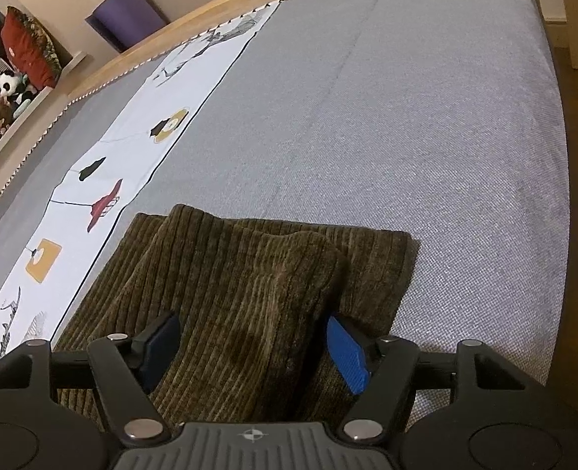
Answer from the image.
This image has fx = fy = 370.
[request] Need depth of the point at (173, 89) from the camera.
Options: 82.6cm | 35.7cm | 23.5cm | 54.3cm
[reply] 54.3cm
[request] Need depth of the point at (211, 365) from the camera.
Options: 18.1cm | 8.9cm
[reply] 18.1cm
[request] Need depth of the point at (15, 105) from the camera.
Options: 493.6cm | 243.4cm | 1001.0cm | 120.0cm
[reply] 120.0cm
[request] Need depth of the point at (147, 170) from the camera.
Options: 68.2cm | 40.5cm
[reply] 40.5cm
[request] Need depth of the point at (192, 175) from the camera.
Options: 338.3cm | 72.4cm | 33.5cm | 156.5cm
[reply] 33.5cm
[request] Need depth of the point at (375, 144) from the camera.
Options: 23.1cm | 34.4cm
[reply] 23.1cm
